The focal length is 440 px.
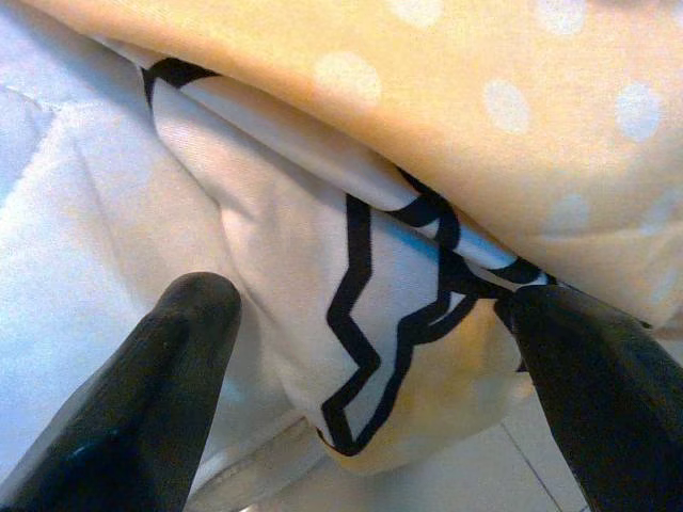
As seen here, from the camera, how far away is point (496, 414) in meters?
0.129

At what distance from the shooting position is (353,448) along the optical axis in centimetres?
11.7

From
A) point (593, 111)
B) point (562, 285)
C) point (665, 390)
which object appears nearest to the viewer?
point (665, 390)

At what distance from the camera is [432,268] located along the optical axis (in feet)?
0.326

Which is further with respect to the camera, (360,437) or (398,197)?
(360,437)

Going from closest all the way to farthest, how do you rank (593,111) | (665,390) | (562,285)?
(665,390), (593,111), (562,285)

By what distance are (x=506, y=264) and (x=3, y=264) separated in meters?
0.111

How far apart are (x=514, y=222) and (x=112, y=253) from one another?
8.8 cm

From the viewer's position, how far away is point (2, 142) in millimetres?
93

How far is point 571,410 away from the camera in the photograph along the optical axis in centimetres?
7.8

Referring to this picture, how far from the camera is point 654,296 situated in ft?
0.348

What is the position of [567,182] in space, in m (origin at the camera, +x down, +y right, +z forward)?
(-0.014, 0.042, 0.082)

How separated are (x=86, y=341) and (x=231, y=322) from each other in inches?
1.39

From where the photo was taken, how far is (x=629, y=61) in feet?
0.277

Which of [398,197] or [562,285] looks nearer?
[398,197]

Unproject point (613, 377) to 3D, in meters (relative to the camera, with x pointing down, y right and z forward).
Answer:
(0.019, 0.042, 0.068)

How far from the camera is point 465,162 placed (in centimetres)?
7.6

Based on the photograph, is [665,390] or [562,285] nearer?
[665,390]

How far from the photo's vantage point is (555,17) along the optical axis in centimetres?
8.2

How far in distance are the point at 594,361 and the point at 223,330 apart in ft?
0.226

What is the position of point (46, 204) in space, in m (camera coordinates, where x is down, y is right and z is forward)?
(-0.011, -0.066, 0.096)

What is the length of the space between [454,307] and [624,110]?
2.12 inches

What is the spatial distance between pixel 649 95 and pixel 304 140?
6.8 centimetres
